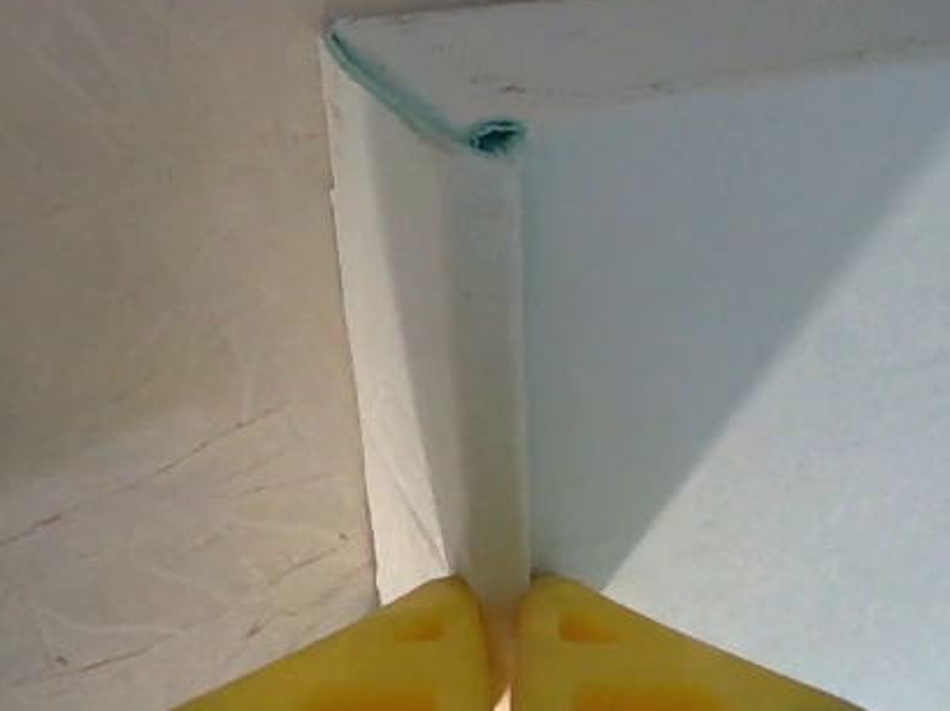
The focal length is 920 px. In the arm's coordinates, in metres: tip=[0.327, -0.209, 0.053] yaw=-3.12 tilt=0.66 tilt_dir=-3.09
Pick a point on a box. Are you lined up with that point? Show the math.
Box: at (855, 358)
Spot straight below the gripper: (385, 526)
Offset right in the picture ~ 0.049 m
Offset up in the picture ~ 0.018 m
Picture right, in the arm's axes = (cos(yaw), sin(yaw)) = (cos(-3.12), sin(-3.12)) = (-1.000, -0.022)
Picture up, in the arm's axes = (-sin(yaw), cos(yaw)) = (0.022, -1.000)
Move = offset right * picture right + offset up * picture up = 0.049 * (-1.000, -0.022) + 0.018 * (0.022, -1.000) = (-0.049, -0.019) m
Target = tip + move = (0.327, -0.209) + (-0.049, -0.019) = (0.278, -0.228) m
Distance to move = sqrt((-0.049)**2 + (-0.019)**2) = 0.053 m
Lined up (within 0.02 m)? 0.053 >= 0.02, so no
